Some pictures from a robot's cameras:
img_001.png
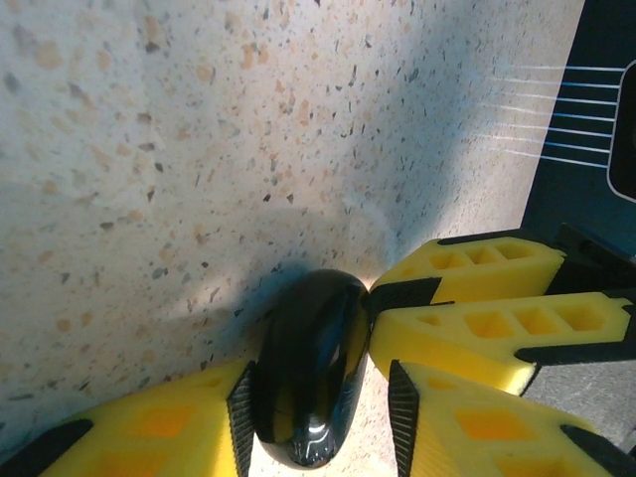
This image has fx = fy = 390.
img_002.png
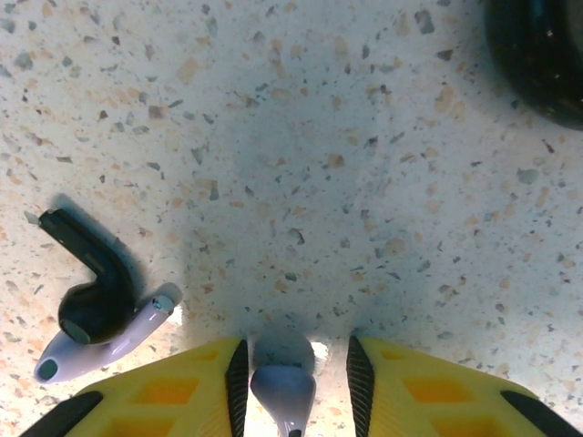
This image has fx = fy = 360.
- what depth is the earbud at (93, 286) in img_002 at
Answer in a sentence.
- Its depth is about 8.1 centimeters.
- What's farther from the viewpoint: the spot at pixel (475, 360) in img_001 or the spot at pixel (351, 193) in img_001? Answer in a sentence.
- The spot at pixel (351, 193) in img_001 is the more distant one.
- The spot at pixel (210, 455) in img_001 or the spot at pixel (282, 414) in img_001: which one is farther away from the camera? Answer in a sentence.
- The spot at pixel (282, 414) in img_001 sits farther back.
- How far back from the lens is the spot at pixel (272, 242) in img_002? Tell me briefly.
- Estimated at 8.5 centimeters.
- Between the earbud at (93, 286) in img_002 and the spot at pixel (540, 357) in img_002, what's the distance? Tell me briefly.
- 11.3 centimeters or so.
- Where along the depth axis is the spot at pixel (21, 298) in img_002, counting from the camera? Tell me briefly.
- Roughly 9.1 centimeters.
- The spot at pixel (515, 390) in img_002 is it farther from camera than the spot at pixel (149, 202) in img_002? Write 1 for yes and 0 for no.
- 0
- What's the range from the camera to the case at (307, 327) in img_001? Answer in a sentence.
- I'd say 8.4 centimeters.
